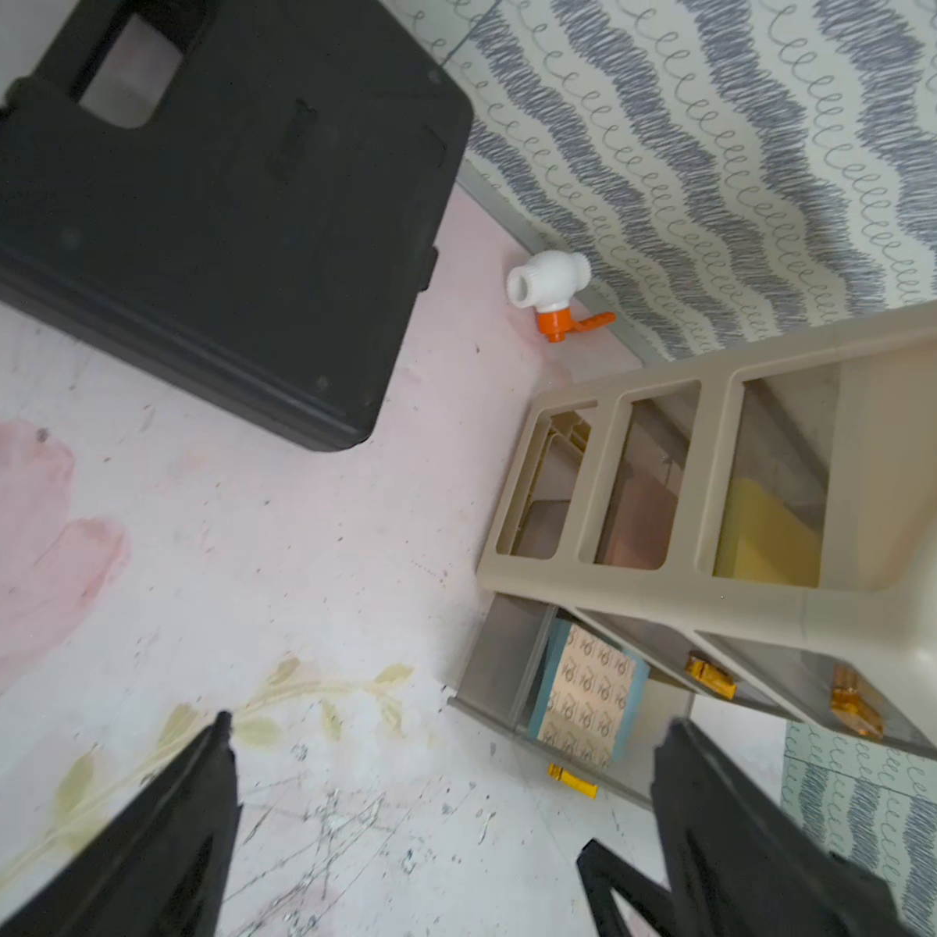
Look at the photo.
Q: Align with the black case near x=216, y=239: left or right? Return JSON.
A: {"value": "left"}
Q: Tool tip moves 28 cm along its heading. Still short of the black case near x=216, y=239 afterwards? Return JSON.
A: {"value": false}
